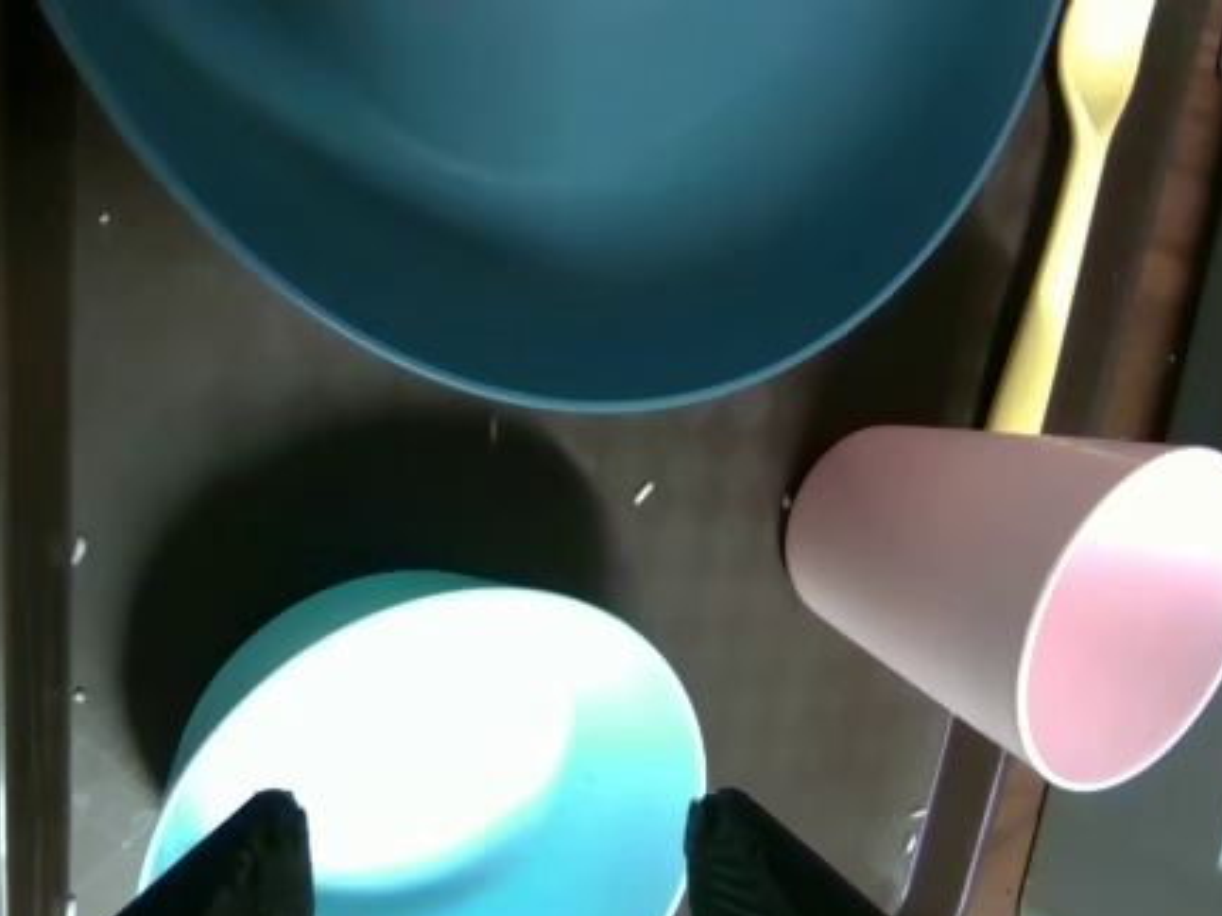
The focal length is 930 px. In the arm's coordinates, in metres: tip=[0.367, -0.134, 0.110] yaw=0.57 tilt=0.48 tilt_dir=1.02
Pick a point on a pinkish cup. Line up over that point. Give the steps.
Pinkish cup: pixel (1030, 565)
Where the gripper would land: (257, 545)
Error right in the picture ≈ 0.133 m
Error up in the picture ≈ 0.002 m
Picture right, in the arm's axes = (cos(yaw), sin(yaw)) = (cos(0.57), sin(0.57)) = (0.842, 0.540)
Picture up, in the arm's axes = (-sin(yaw), cos(yaw)) = (-0.540, 0.842)
Move = error right × picture right + error up × picture up = 0.133 × (0.842, 0.540) + 0.002 × (-0.540, 0.842) = (0.111, 0.074) m
Target = tip + move = (0.367, -0.134) + (0.111, 0.074) = (0.478, -0.060) m
Length of the move = √(0.111² + 0.074²) = 0.133 m
Already lined up (within 0.02 m)? 0.133 ≥ 0.02, so no
